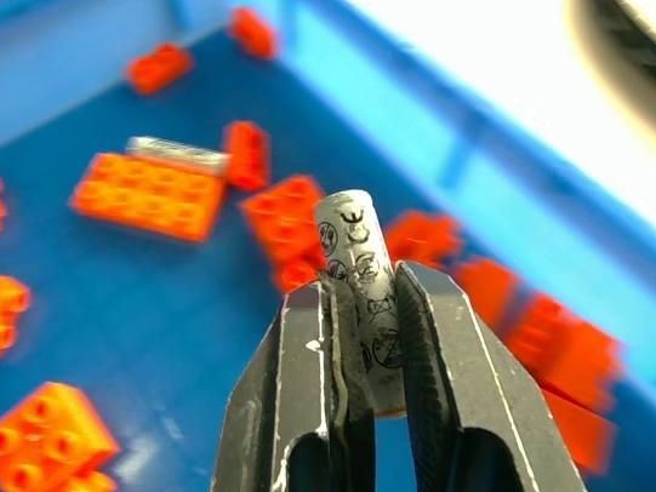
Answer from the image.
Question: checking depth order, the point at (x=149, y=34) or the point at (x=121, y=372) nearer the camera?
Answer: the point at (x=121, y=372)

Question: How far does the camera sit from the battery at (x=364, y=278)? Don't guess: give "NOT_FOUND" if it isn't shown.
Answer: approximately 100mm

